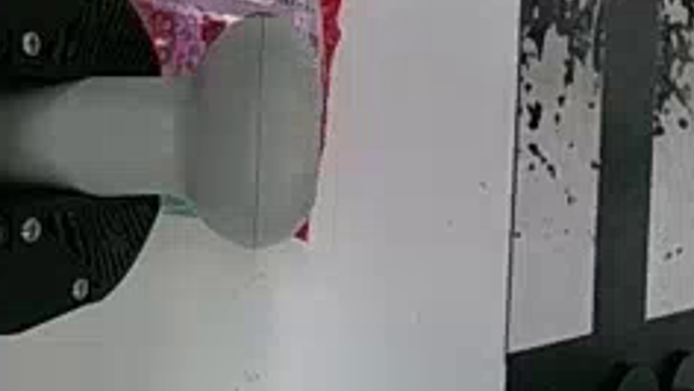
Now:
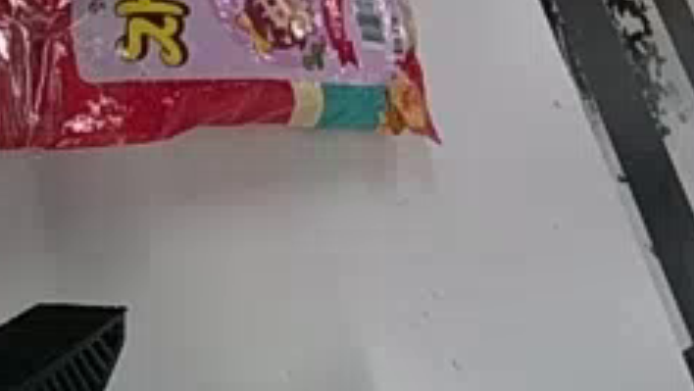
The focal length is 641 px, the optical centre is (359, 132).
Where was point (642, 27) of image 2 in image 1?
[686, 20]
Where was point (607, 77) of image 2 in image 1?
[626, 60]
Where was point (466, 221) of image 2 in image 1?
[318, 303]
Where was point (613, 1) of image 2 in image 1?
out of view
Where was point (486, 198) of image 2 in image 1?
[353, 280]
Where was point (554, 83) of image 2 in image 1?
[491, 159]
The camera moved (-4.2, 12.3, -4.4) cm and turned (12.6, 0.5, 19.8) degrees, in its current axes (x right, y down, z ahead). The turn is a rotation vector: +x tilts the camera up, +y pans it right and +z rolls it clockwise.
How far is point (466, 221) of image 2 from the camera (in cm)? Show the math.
Match in image 1: (318, 303)
Lens distortion: small
With the camera's turn undone = (318, 303) rotated by (-12.6, -0.5, -19.8) degrees = (400, 469)
Shift in y = 469 − 221 = 248 px
Pixels from centre = 469 − 132 = 337 px
Depth = (focal length × move down − pixels from centre × move ahead) / shift = (641 × 12.3 − 337 × (-4.4)) / 248 = (7884.3 − (-1482.8)) / 248 = 9367.1 / 248 = 37.8 cm
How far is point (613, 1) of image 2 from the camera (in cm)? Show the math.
Match in image 1: out of view, so can't triangulate
Depth ≈ 234.8 cm
